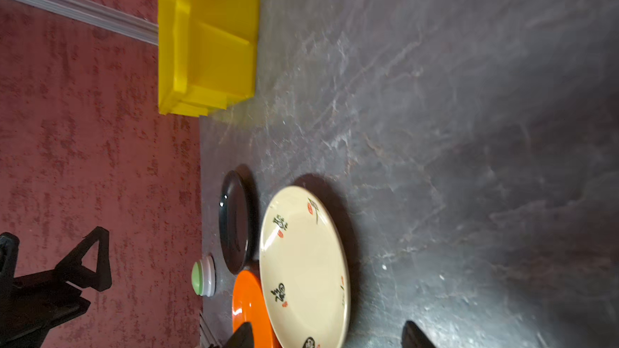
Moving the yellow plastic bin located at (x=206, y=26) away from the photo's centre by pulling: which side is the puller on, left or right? Left.
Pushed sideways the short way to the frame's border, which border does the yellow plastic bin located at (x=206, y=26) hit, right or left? Left.
